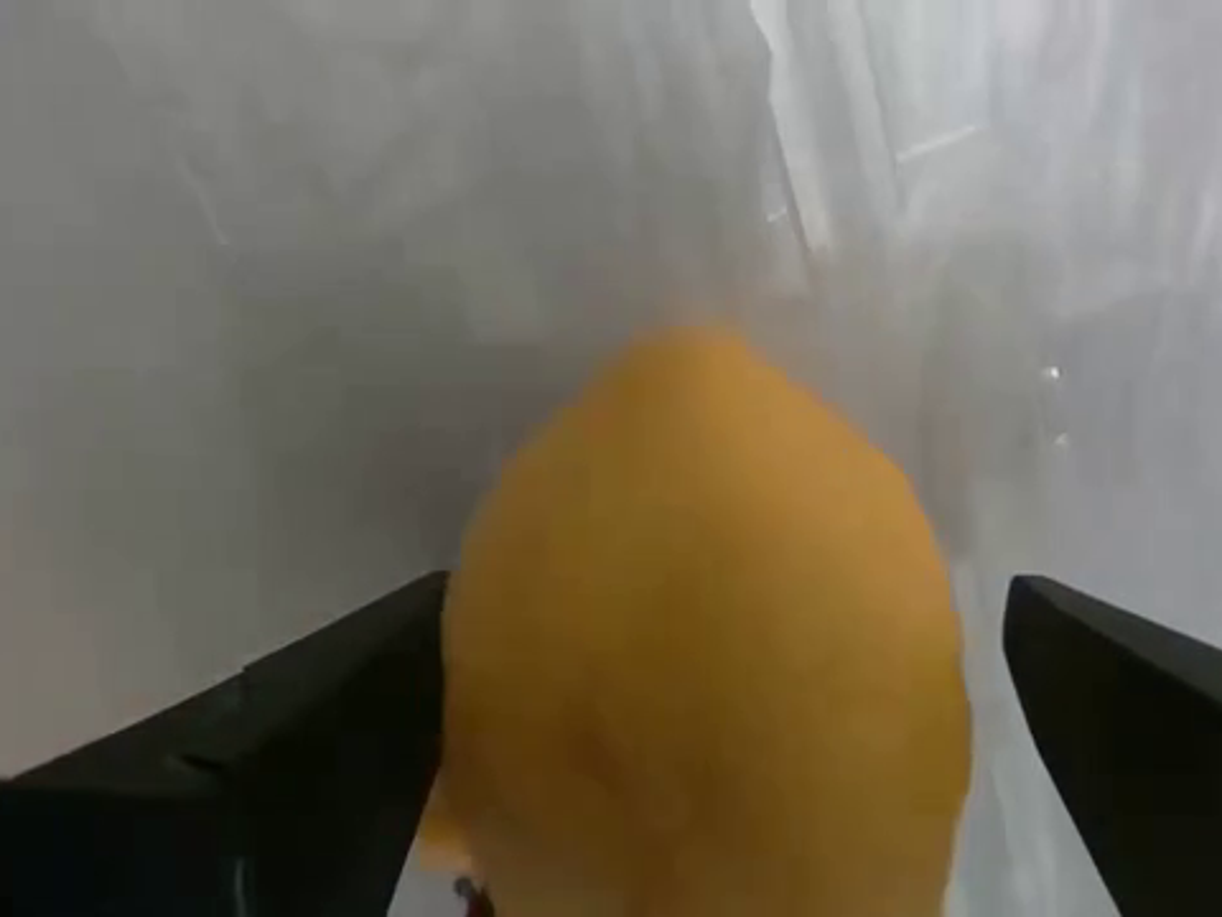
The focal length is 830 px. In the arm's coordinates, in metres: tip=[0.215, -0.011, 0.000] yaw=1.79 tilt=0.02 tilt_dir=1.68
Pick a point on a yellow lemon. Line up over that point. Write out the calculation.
Yellow lemon: pixel (703, 640)
Going straight down, the gripper lands at: (745, 604)
Gap right in the image ≈ -0.008 m
Gap up in the image ≈ 0.011 m, ignoring height (the point only appears below the landing spot because of the viewpoint)
Image right, in the arm's axes = (cos(yaw), sin(yaw)) = (cos(1.79), sin(1.79)) = (-0.217, 0.976)
Image up, in the arm's axes = (-sin(yaw), cos(yaw)) = (-0.976, -0.217)
Move = gap right × image right + gap up × image up = -0.008 × (-0.217, 0.976) + 0.011 × (-0.976, -0.217) = (-0.009, -0.010) m
Target = tip + move = (0.215, -0.011) + (-0.009, -0.010) = (0.206, -0.021) m
Distance to move = √((-0.009)² + (-0.010)²) = 0.013 m
Lined up already (within 0.02 m)? 0.013 < 0.02, so yes
